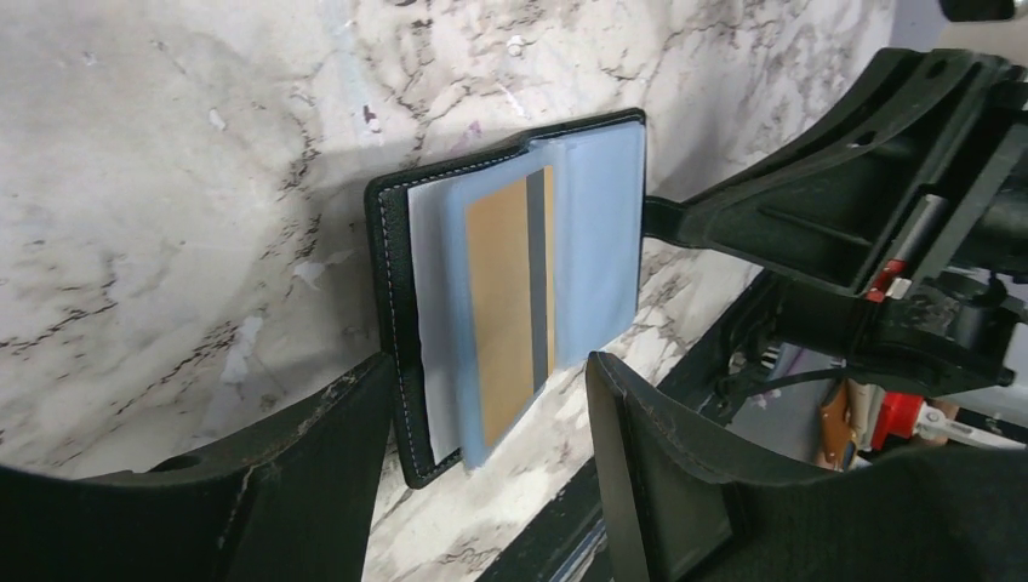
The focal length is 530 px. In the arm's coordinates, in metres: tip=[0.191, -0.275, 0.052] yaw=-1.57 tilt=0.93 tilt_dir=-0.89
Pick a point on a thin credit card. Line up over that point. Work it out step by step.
Thin credit card: pixel (508, 217)
Where the gripper would land: (463, 350)
Offset right in the image ≈ 0.022 m
Offset up in the image ≈ 0.037 m
Image right, in the arm's axes = (cos(yaw), sin(yaw)) = (cos(-1.57), sin(-1.57)) = (0.001, -1.000)
Image up, in the arm's axes = (-sin(yaw), cos(yaw)) = (1.000, 0.001)
Move = offset right × image right + offset up × image up = 0.022 × (0.001, -1.000) + 0.037 × (1.000, 0.001) = (0.037, -0.022) m
New position = tip + move = (0.191, -0.275) + (0.037, -0.022) = (0.228, -0.297) m
Length of the move = √(0.037² + (-0.022)²) = 0.043 m
Lined up already (within 0.02 m)? 0.043 ≥ 0.02, so no
